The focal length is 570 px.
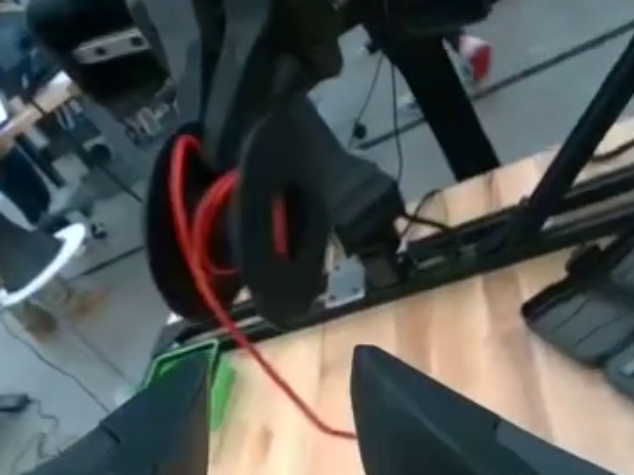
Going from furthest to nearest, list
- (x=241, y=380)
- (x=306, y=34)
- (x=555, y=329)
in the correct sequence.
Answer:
(x=241, y=380) → (x=555, y=329) → (x=306, y=34)

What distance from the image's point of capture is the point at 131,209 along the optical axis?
12.457 feet

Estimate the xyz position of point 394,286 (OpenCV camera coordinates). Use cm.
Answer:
(8.7, 5.8, 67.8)

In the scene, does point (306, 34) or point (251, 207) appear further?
point (306, 34)

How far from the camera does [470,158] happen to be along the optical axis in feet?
3.484

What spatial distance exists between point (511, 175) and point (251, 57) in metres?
0.610

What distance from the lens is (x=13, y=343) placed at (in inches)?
125.73

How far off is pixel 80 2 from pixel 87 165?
3.642 meters

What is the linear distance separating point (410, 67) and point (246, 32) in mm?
814

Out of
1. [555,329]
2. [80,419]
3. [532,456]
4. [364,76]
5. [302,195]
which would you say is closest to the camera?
[532,456]

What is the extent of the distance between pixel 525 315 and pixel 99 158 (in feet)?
11.242

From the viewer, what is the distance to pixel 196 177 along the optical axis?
0.599 feet

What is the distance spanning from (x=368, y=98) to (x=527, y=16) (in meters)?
0.802

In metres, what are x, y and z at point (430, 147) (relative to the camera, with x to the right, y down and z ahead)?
(0.454, -0.368, 2.479)

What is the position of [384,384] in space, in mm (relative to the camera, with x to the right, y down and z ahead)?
(10, 23, 89)

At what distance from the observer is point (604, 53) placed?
91.07 inches

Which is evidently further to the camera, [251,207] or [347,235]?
[347,235]

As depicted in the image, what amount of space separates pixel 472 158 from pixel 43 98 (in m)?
2.425

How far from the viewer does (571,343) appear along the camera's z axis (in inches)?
20.34

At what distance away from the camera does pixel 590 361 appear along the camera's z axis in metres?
0.490

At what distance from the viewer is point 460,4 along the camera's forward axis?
227mm

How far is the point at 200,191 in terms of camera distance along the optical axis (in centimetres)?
18.0

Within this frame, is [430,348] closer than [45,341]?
Yes
